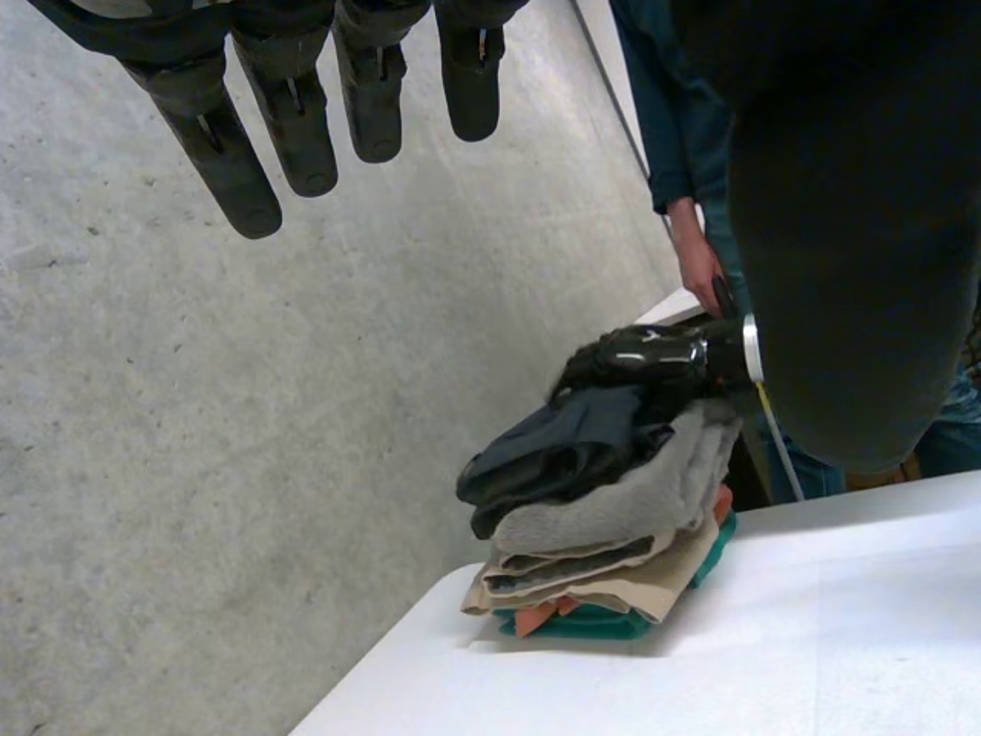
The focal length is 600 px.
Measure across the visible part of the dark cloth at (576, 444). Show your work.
Real size ≈ 19.8 cm
Endpoints: (461, 499), (648, 410)
Size in pixels = √((648 - 461)² + (499 - 410)²) = 207 px
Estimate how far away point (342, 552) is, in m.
0.793
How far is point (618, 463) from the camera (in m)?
0.514
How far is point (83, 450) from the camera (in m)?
0.588
